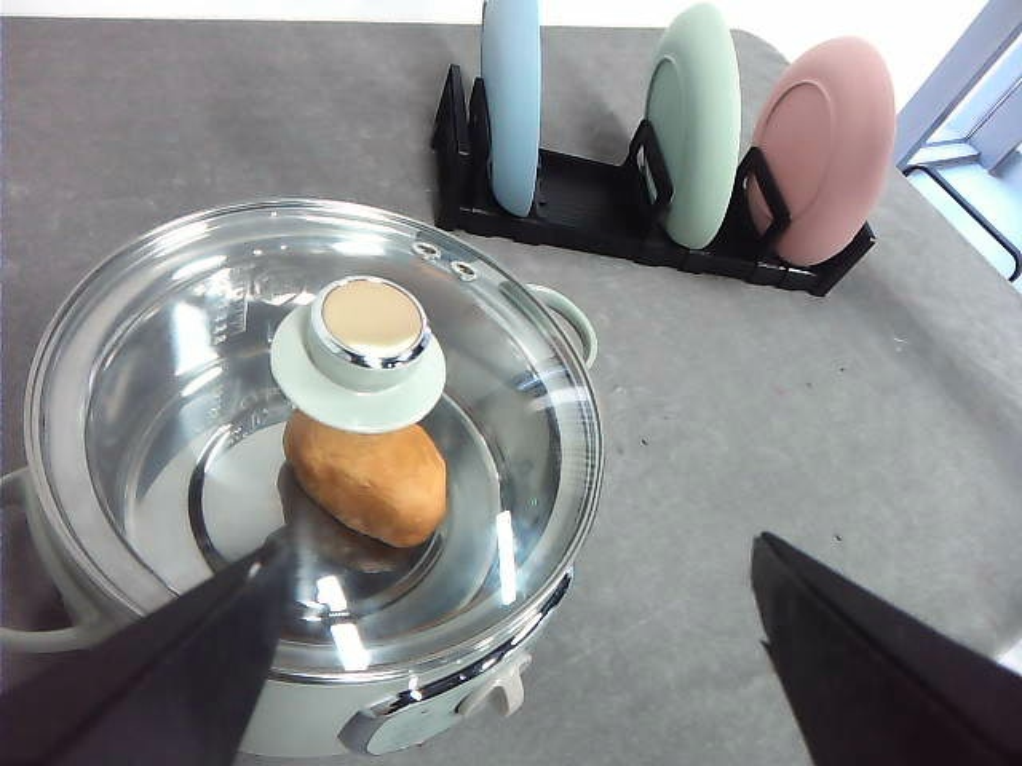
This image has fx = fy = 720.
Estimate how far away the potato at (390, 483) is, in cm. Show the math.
Real span ~ 7.6 cm
Edge pixels: (294, 472), (445, 490)
Span in the image = sqrt((445 - 294)**2 + (490 - 472)**2) = 152 px
Depth = focal length * real span / span in the image = 720 * 7.6 / 152 = 36.0 cm
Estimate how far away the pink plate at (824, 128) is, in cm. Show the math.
Real span ~ 17.4 cm
Edge pixels: (808, 51), (850, 239)
Span in the image = sqrt((850 - 808)**2 + (239 - 51)**2) = 193 px
Depth = focal length * real span / span in the image = 720 * 17.4 / 193 = 64.9 cm
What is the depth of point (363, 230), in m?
0.390
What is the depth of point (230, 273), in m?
0.366
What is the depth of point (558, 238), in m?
0.652
